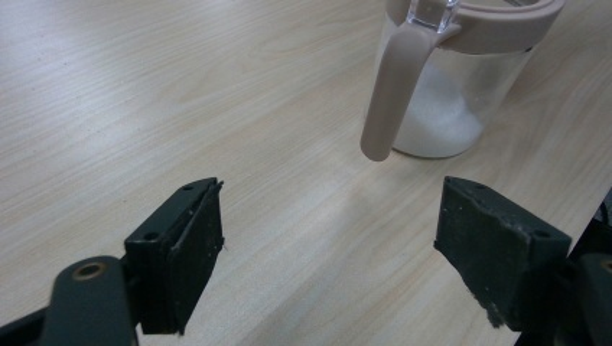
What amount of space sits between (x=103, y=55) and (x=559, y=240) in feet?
1.04

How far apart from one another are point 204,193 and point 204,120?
0.14 m

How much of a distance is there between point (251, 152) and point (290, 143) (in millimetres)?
26

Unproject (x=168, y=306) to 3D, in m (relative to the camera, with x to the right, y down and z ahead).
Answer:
(-0.029, 0.029, 0.067)

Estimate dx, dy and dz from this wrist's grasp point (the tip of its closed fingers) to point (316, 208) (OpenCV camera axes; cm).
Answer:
(-0.4, 1.3, 6.3)

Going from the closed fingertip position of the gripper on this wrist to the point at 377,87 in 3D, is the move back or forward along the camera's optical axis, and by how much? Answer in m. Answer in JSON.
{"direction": "forward", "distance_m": 0.029}

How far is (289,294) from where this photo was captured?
0.14m

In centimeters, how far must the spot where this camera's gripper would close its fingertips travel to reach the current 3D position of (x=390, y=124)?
5.5

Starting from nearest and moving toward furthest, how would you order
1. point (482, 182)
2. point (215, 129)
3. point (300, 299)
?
point (300, 299)
point (482, 182)
point (215, 129)

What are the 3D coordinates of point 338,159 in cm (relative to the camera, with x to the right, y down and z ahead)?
(2.1, -0.8, 19.8)

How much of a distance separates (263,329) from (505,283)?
10.1cm

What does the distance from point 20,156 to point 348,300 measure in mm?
210

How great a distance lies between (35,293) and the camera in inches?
5.60

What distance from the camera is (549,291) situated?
66mm

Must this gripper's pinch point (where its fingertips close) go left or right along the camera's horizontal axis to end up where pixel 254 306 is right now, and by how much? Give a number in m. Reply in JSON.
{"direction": "left", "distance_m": 0.033}

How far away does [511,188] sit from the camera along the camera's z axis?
0.612 ft

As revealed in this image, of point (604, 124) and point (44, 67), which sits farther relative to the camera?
point (44, 67)

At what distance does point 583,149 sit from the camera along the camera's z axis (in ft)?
0.68

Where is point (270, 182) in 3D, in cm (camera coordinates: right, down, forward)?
(-2.0, 0.6, 18.5)

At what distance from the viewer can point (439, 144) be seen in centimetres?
18.9

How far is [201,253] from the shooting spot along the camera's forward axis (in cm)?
8.2

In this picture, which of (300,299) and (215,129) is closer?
(300,299)

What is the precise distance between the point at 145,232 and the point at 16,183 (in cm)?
17.0

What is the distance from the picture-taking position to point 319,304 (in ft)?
0.47

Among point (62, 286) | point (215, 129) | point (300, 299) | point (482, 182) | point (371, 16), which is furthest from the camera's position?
point (371, 16)

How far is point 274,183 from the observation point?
185 millimetres

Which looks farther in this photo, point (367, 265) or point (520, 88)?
point (520, 88)
